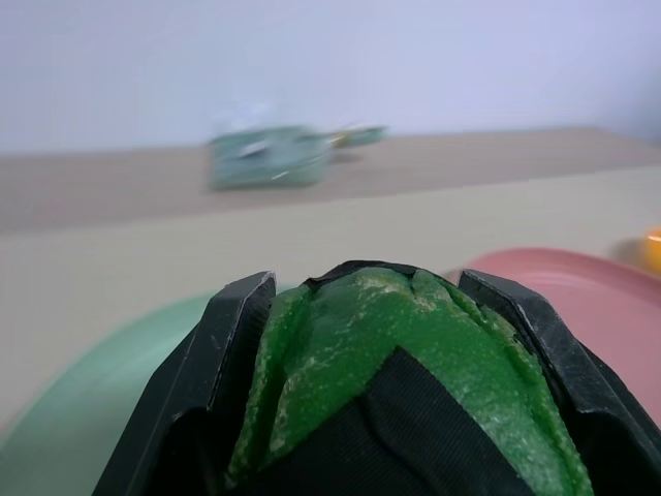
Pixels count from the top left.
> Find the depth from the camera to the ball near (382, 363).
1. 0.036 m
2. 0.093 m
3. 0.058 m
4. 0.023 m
3
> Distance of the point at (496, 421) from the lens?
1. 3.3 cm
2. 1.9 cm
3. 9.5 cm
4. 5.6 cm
4
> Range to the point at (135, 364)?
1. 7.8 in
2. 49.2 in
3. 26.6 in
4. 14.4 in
1
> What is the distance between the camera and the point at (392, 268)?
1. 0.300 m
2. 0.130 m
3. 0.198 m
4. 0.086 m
4
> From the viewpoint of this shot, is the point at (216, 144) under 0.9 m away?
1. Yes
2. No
1
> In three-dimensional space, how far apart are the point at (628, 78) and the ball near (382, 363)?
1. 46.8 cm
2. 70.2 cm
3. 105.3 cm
3
